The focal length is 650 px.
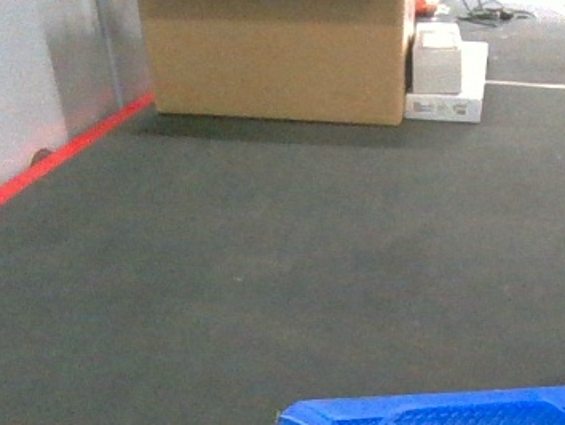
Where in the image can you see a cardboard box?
(276, 42)

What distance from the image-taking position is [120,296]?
0.692m

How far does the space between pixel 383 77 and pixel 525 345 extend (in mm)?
675

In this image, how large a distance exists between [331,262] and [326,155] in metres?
0.350

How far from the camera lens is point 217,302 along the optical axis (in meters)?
0.666

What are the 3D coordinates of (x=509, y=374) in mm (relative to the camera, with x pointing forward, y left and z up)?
(519, -192, -137)

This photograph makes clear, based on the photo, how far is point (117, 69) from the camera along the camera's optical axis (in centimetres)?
132.5

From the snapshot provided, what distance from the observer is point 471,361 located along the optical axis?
0.541m

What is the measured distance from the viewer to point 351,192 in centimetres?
90.4

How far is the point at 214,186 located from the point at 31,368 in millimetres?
419

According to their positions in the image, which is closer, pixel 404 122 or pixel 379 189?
pixel 379 189

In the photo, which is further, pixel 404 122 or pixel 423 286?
pixel 404 122

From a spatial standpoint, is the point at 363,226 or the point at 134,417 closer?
the point at 134,417

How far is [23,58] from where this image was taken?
1076mm

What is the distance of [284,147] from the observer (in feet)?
3.552

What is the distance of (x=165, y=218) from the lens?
0.863m

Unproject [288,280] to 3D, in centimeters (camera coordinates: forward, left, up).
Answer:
(69.8, -0.6, -7.3)

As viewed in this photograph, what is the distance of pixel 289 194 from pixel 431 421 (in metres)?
0.836
